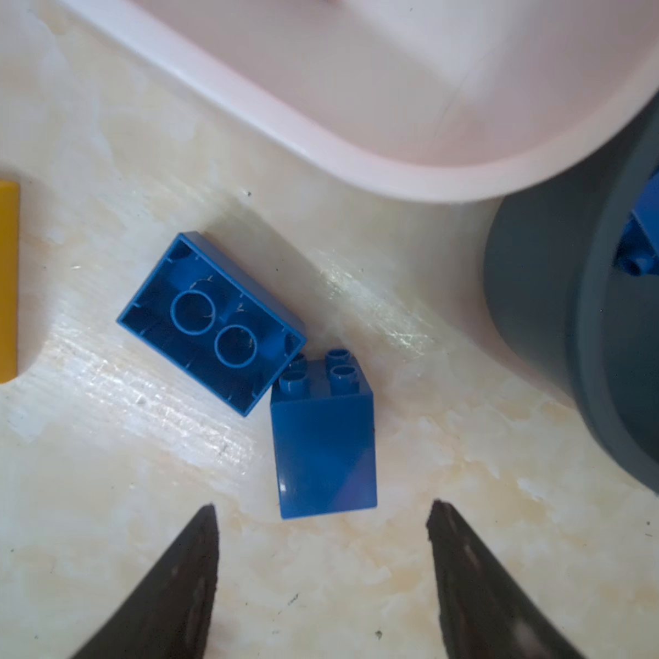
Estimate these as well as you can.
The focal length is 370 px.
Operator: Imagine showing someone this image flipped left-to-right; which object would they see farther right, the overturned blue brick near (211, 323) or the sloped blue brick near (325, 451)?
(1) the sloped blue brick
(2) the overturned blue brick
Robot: (2) the overturned blue brick
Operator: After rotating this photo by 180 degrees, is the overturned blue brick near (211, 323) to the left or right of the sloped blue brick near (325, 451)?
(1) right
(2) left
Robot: (1) right
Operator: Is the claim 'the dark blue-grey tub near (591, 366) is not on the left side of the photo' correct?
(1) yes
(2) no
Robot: (1) yes
